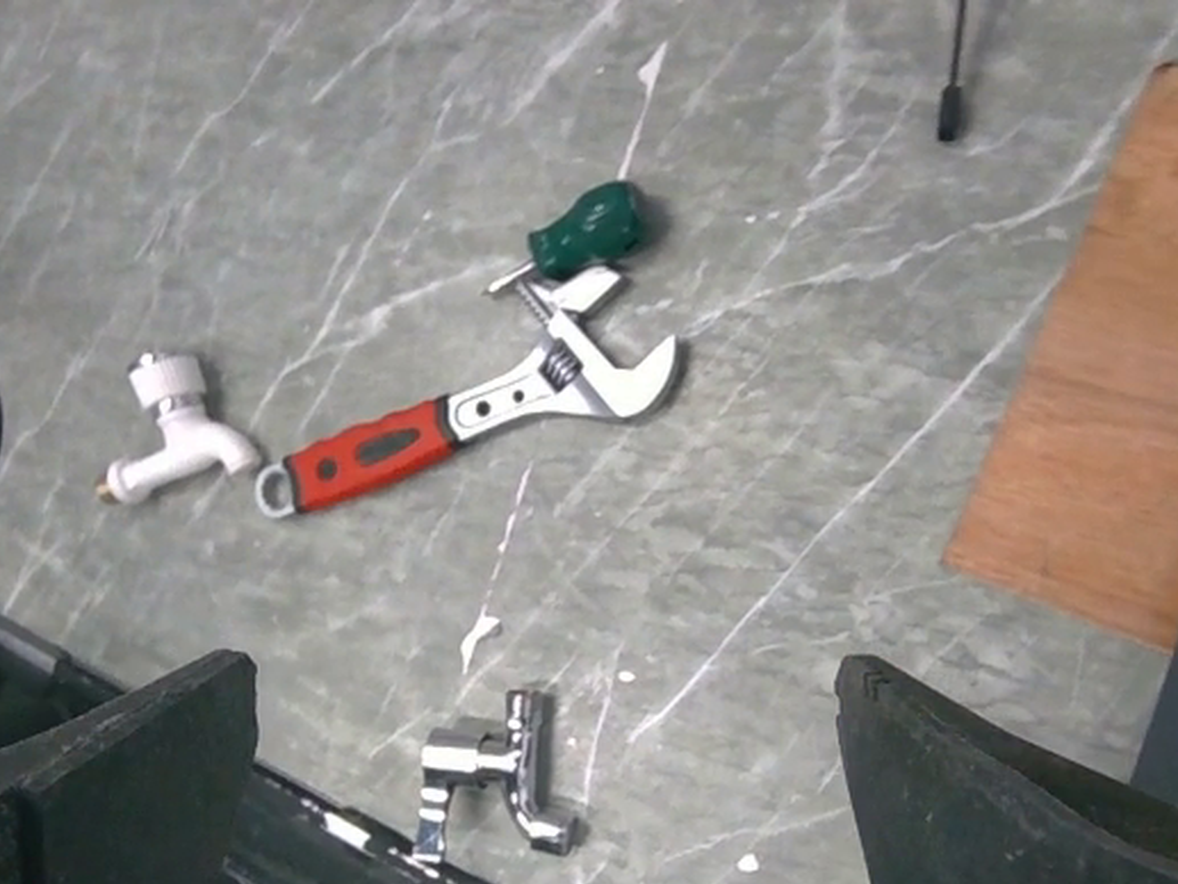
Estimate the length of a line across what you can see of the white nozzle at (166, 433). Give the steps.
True span: about 6.9 cm
Edge pixels: (143, 356), (179, 477)
Span in the image = sqrt((179 - 143)^2 + (477 - 356)^2) = 126 px
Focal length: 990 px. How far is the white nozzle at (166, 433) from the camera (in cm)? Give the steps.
Depth = focal length * true span / span in the image = 990 * 6.9 / 126 = 54.2 cm
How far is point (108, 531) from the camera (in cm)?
61.5
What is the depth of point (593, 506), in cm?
49.7
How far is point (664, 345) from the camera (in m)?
0.47
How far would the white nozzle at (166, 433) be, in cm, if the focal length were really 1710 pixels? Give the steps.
Depth = focal length * true span / span in the image = 1710 * 6.9 / 126 = 93.6 cm
